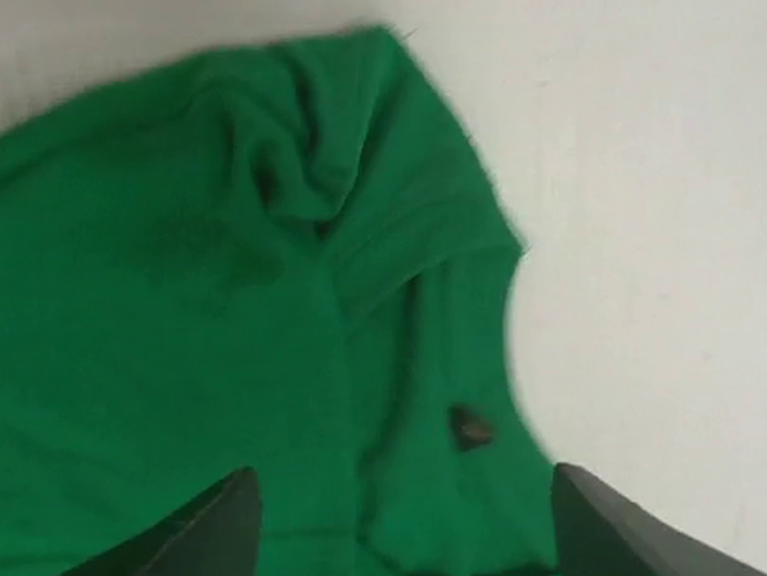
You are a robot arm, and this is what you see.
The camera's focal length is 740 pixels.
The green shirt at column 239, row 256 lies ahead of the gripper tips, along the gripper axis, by ten centimetres.
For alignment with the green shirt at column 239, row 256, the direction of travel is left.
